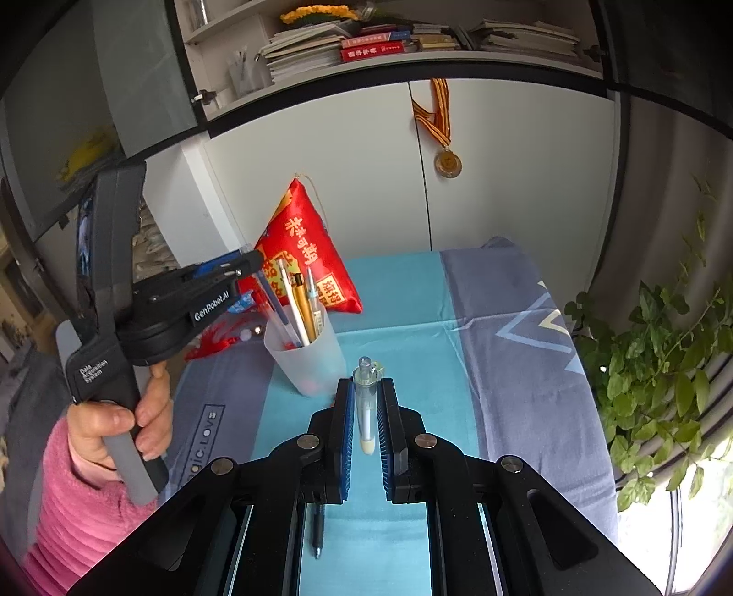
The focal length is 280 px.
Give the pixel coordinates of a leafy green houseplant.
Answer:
[660,367]

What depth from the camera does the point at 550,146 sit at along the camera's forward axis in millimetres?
456

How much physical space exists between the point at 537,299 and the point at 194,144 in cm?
81.2

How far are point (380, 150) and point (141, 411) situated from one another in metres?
0.615

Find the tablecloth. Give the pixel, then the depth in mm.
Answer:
(504, 321), 342 mm

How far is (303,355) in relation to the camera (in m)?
0.268

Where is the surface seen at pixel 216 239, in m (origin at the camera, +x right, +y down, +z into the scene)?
(-0.406, -0.204, 0.683)

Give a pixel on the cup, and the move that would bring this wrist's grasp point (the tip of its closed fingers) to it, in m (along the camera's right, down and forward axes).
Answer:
(307, 358), offset (-0.057, 0.008, 0.143)

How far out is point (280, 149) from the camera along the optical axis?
559mm

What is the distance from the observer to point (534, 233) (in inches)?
24.53

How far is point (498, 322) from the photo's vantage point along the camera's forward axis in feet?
1.126

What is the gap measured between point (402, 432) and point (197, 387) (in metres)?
0.396

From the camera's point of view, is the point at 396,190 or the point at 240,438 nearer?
the point at 240,438

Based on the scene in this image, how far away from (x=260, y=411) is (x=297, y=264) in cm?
19.6

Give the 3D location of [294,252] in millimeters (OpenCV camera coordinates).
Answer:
(-92, -80, 359)

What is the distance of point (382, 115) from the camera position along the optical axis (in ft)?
1.595

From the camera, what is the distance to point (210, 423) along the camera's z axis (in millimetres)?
318

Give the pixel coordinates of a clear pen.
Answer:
(365,408)

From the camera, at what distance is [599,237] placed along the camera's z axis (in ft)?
1.896

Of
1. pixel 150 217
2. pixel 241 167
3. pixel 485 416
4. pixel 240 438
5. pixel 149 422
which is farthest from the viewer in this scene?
pixel 150 217

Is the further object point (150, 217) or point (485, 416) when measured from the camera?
point (150, 217)

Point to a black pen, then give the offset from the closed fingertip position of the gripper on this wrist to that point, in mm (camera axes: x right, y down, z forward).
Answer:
(317, 532), offset (-44, 169, 75)
